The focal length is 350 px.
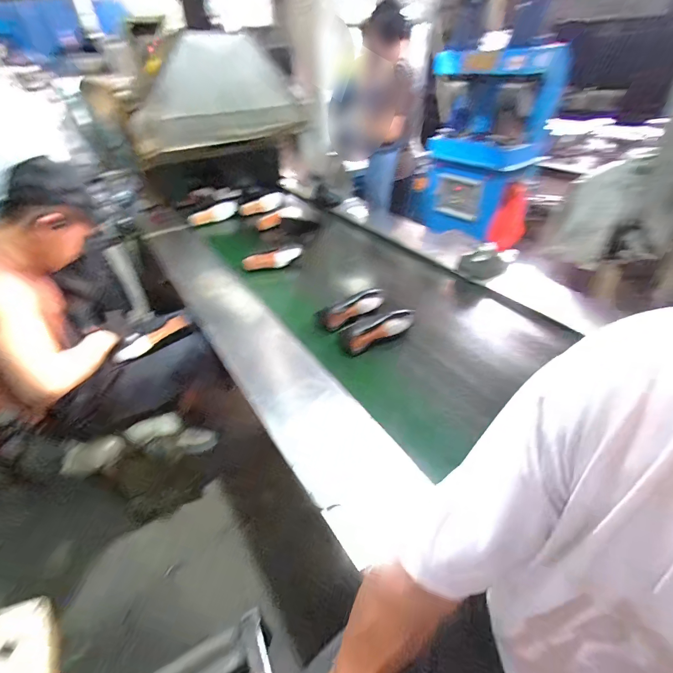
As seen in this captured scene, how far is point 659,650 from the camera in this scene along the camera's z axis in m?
0.207

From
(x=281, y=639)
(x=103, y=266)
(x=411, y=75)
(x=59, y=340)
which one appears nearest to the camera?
(x=59, y=340)

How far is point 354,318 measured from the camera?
3.915 ft

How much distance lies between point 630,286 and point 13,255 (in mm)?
2846

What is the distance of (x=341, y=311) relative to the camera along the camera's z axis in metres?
1.200

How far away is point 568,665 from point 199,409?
52.89 inches

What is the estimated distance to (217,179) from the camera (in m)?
2.407

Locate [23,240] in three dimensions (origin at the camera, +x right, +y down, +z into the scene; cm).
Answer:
(-164.0, -50.3, 182.3)

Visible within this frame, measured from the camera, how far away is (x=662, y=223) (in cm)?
127.3

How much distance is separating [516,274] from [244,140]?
1821 mm

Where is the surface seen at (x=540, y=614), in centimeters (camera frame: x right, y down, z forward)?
(15.7, 21.5, 26.9)

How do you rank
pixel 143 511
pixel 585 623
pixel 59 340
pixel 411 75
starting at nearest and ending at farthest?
pixel 585 623
pixel 59 340
pixel 143 511
pixel 411 75

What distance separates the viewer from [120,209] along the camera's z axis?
80.95 inches

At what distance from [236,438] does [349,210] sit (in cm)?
159.8

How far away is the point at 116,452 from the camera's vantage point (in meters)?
1.056

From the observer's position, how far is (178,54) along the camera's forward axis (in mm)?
2009

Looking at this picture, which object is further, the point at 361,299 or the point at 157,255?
the point at 157,255

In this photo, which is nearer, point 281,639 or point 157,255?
point 281,639

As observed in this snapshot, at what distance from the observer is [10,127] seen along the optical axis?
1.707 meters

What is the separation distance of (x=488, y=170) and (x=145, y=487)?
2764 mm

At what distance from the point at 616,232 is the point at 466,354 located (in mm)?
916

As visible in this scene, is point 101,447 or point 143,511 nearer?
point 101,447

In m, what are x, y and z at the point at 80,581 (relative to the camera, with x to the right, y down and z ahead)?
(-1.088, 1.038, 1.477)
